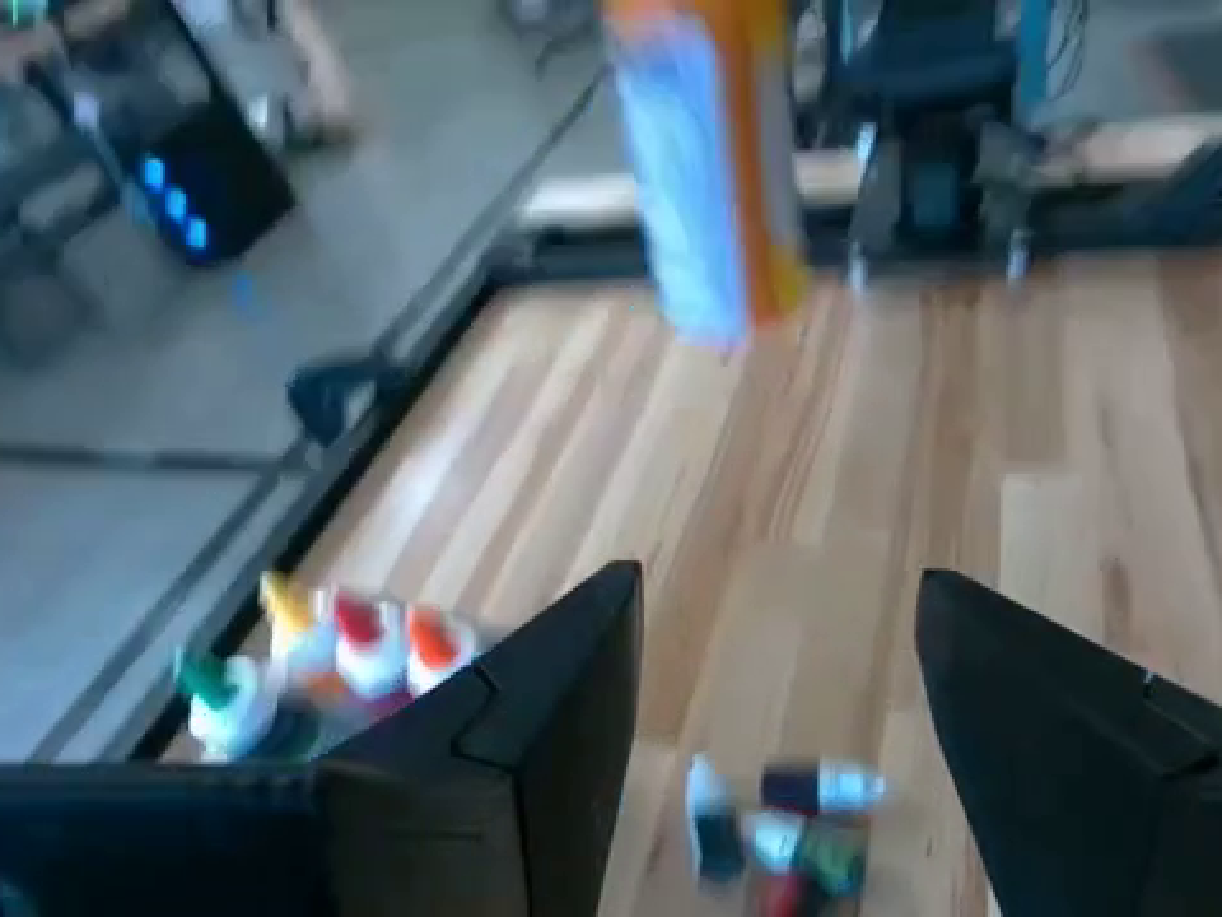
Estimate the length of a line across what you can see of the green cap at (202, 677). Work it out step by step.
Real size ≈ 2.2 cm
Endpoints: (175, 663), (232, 692)
Size in pixels = sqrt((232 - 175)^2 + (692 - 663)^2) = 64 px
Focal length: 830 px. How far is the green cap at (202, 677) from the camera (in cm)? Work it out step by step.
Depth = focal length * real size / size in pixels = 830 * 2.2 / 64 = 28.5 cm
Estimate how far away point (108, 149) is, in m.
2.873
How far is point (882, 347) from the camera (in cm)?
53.2
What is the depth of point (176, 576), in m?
1.846
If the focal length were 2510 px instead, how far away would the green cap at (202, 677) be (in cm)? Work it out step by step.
Depth = focal length * real size / size in pixels = 2510 * 2.2 / 64 = 86.3 cm
